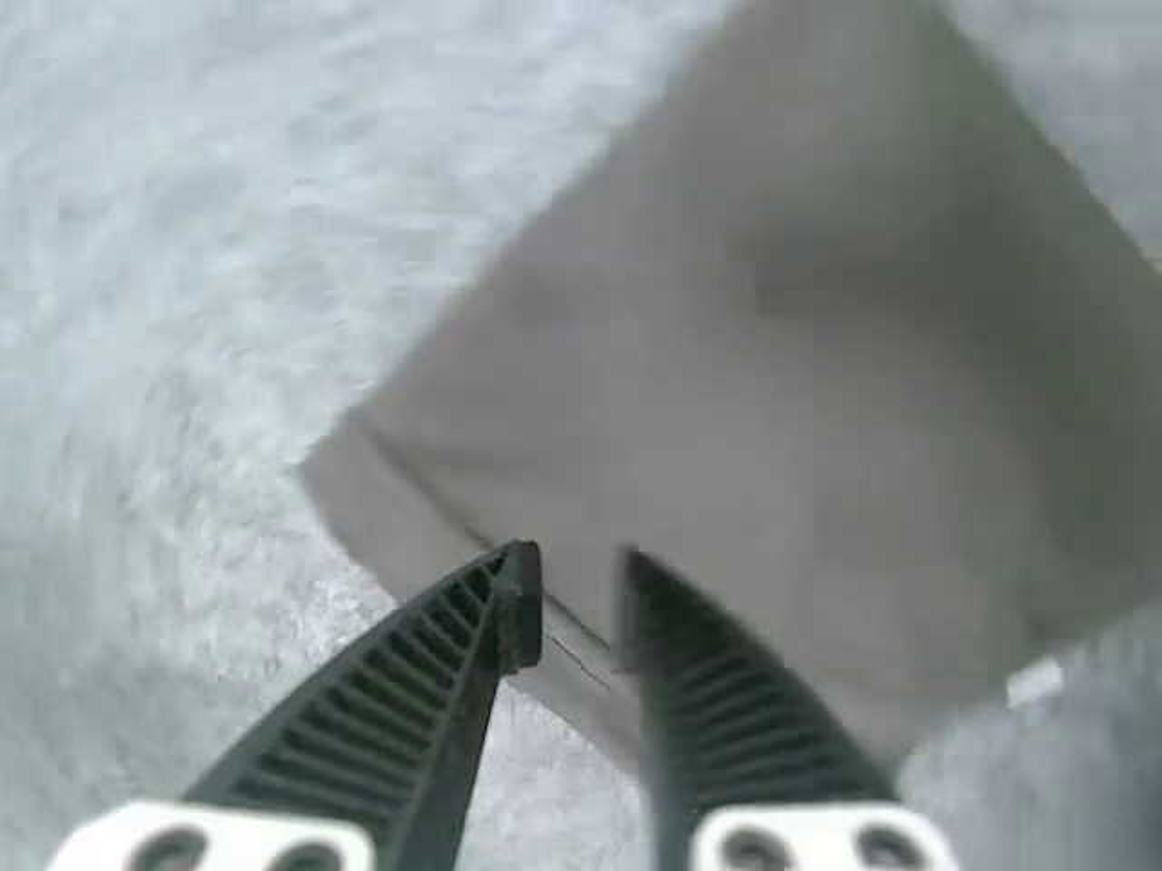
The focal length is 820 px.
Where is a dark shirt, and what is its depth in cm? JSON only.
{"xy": [817, 363], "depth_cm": 20.3}
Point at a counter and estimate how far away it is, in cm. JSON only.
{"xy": [184, 273], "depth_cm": 21.3}
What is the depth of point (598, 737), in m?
0.224
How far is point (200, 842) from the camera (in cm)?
7.2
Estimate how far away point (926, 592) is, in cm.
21.0
